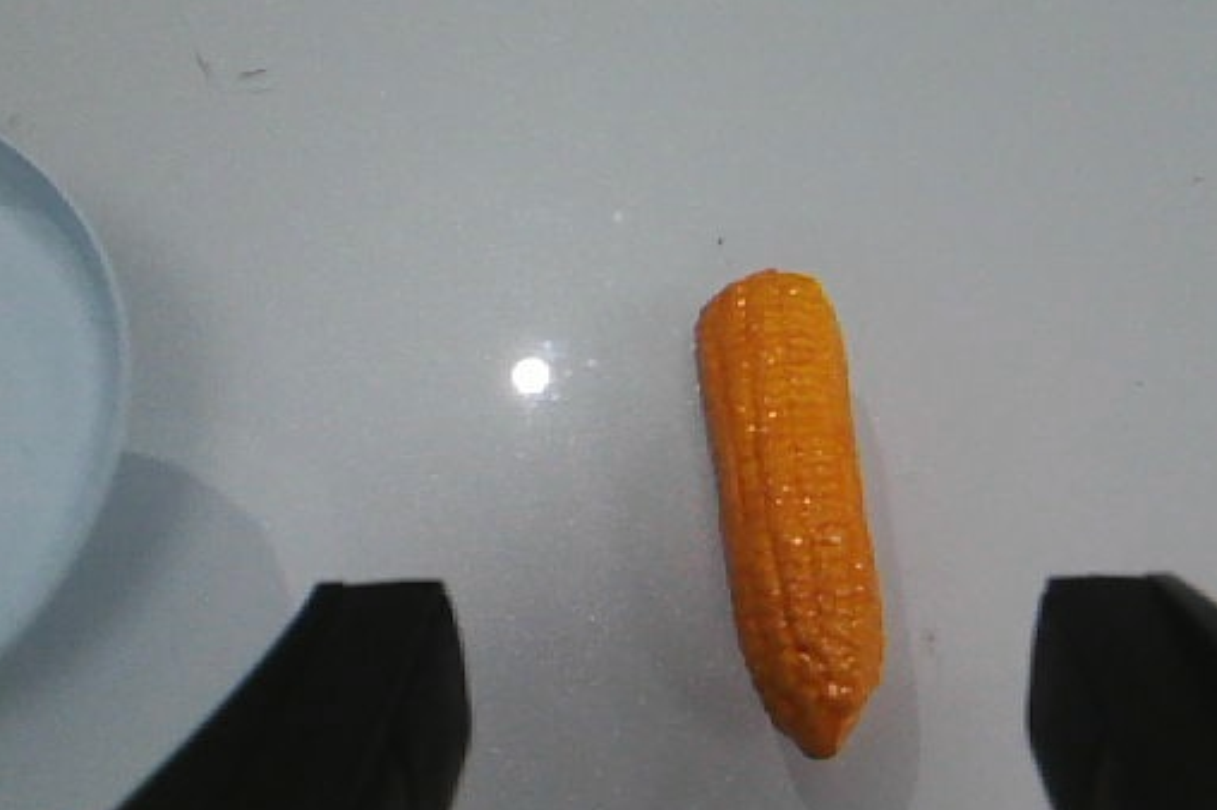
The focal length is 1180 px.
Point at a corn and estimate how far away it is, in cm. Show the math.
Position in the image: (765, 336)
Edge pixels: (757, 275), (829, 756)
Span in pixels = √((829 - 757)² + (756 - 275)²) = 486 px
True span ≈ 13.4 cm
Distance from the camera = focal length × true span / span in pixels = 1180 × 13.4 / 486 = 32.5 cm
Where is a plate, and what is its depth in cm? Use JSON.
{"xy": [41, 312], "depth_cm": 39.4}
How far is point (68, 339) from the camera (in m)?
0.390
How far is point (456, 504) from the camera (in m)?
0.357
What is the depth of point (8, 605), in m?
0.347
